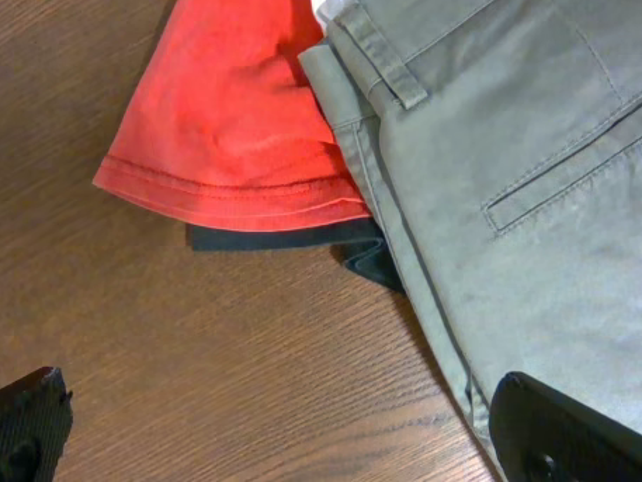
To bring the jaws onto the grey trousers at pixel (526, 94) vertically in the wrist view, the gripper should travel 4.3 cm up.
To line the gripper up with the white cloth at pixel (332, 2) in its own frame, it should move 2.2 cm right and 7.8 cm up.
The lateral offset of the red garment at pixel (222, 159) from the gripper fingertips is 2.8 cm left.
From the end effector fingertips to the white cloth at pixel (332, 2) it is 17.2 cm.
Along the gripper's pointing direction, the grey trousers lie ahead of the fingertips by 12.0 cm.
